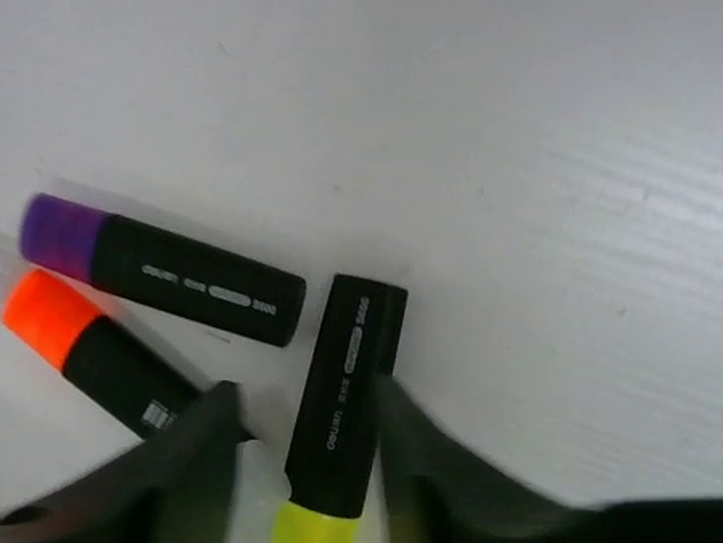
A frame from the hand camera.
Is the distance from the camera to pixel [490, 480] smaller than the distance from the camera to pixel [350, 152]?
Yes
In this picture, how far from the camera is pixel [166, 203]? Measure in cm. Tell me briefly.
About 22cm from the camera.
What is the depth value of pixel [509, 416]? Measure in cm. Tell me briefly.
Estimated at 19cm.
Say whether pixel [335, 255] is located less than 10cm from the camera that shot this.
No
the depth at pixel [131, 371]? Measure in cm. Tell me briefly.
Roughly 21cm from the viewpoint.
